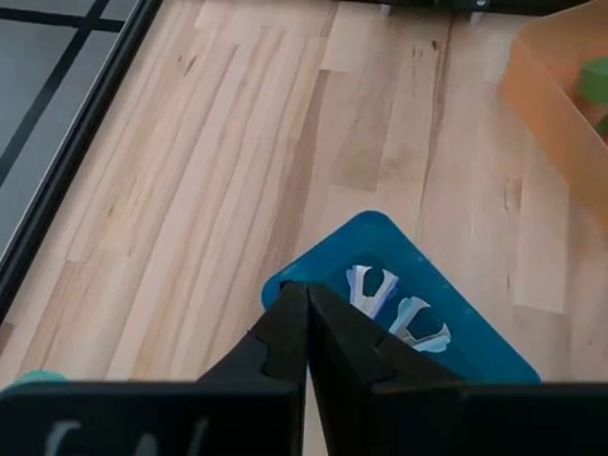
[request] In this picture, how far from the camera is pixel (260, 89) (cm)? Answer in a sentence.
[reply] In camera coordinates, pixel (260, 89) has a depth of 49.2 cm.
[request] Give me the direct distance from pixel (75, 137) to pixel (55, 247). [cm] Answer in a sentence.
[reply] A string stretched from pixel (75, 137) to pixel (55, 247) would measure 13.5 cm.
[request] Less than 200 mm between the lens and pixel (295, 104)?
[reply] no
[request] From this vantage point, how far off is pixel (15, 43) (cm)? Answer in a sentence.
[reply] The distance from the camera to pixel (15, 43) is 178.2 cm.
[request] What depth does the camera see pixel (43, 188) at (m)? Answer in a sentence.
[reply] In this image, the depth of pixel (43, 188) is roughly 0.436 m.
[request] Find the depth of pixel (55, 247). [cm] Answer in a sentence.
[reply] Pixel (55, 247) lies at roughly 42.5 cm from the camera.
